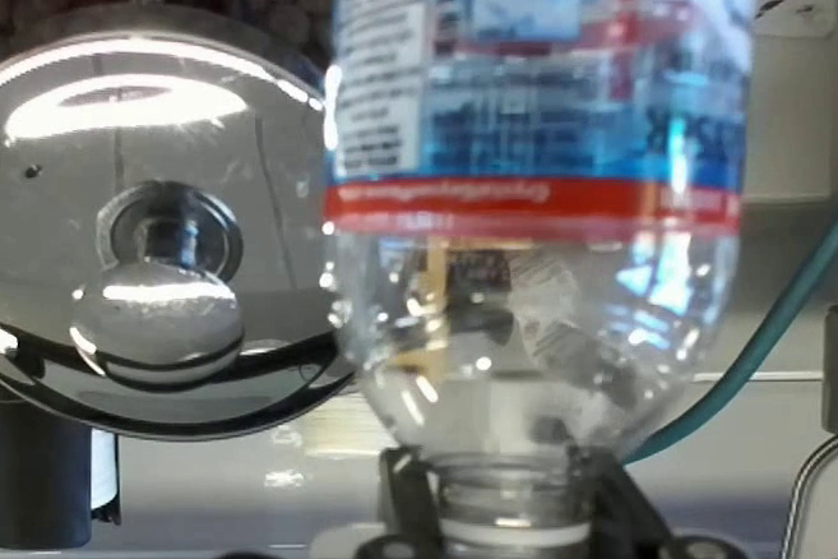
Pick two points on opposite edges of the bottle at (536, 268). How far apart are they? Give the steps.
Actual span ≈ 6.3 cm
Endpoints: (326, 266), (733, 271)
Apparent span = √((733 − 326)² + (271 − 266)²) = 407 px
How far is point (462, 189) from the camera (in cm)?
13.3
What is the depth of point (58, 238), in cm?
23.5
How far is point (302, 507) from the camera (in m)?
0.55
